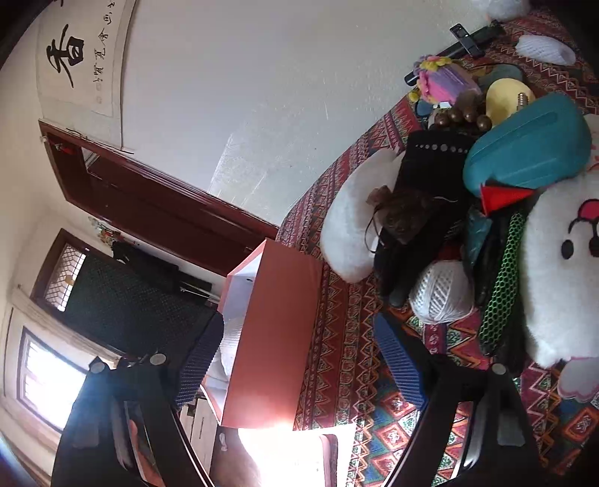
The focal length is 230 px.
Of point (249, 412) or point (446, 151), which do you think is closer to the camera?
point (446, 151)

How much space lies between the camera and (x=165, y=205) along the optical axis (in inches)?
59.77

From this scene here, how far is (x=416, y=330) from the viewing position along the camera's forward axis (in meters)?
0.201

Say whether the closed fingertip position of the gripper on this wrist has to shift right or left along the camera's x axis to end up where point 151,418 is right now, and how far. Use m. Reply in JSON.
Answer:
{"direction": "left", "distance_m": 0.042}

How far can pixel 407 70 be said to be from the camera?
373 mm

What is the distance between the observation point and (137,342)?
5.606ft

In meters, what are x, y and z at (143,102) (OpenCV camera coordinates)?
(-0.511, -0.489, 0.533)

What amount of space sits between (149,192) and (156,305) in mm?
1114

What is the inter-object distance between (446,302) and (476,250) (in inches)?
1.79

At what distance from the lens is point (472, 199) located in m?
0.166

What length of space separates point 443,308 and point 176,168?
0.955 metres

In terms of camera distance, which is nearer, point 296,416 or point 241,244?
point 296,416

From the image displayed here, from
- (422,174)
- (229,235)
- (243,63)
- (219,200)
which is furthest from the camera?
(229,235)

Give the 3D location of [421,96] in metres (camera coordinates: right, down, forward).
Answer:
(0.165, -0.198, 0.220)

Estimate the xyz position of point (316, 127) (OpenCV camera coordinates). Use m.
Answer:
(0.057, -0.336, 0.581)

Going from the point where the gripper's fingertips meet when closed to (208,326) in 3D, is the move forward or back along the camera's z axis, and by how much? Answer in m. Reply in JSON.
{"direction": "back", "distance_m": 0.042}

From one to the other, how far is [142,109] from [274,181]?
1.864 ft

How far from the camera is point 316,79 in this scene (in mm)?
454

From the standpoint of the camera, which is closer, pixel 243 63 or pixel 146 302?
pixel 243 63

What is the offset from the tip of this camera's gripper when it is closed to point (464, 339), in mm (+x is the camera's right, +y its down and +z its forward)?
(147, 44, 21)

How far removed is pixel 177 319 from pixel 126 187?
1.326 m

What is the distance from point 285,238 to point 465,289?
1.872 feet

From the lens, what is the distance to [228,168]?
76.9 cm

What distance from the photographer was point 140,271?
1.625m

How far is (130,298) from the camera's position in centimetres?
180.8

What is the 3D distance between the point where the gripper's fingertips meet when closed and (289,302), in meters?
0.237

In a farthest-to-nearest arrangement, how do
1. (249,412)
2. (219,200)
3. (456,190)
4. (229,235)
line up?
1. (229,235)
2. (219,200)
3. (249,412)
4. (456,190)
